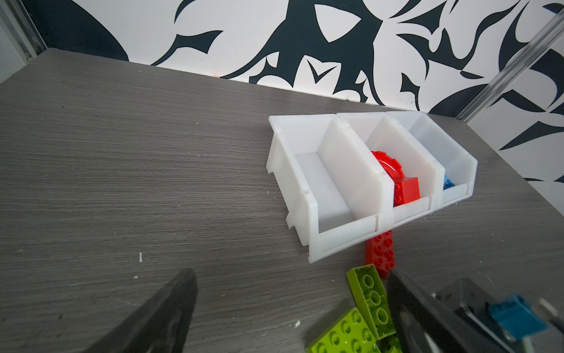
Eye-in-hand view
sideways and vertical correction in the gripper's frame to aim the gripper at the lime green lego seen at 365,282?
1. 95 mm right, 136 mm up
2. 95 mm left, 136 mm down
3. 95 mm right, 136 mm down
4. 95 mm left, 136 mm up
3
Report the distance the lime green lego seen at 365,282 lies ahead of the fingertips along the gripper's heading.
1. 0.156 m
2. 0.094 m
2
